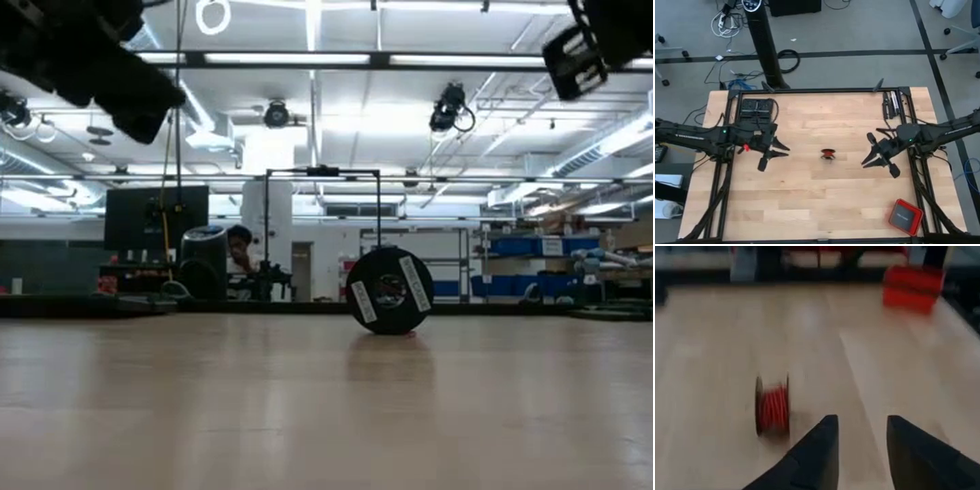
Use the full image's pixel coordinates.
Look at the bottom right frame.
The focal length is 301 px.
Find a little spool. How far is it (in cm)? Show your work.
Pixel: (773, 407)
Edges: (755, 406), (788, 406)
Size in pixels = 788 - 755 = 33 px
True size ≈ 3.7 cm
Depth = focal length · true size / size in pixels = 301 · 3.7 / 33 = 33.7 cm
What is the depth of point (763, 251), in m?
0.611
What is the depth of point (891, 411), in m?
0.380
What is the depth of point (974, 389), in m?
0.423
